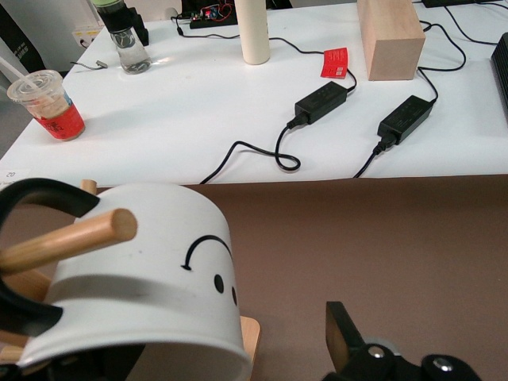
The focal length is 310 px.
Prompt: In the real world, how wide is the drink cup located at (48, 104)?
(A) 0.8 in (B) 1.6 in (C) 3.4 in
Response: (C) 3.4 in

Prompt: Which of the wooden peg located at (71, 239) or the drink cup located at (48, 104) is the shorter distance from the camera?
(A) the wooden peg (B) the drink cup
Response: (A) the wooden peg

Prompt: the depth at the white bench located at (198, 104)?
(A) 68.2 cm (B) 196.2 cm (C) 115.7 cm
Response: (A) 68.2 cm

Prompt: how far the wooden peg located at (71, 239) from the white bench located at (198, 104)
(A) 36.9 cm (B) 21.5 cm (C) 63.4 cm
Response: (C) 63.4 cm

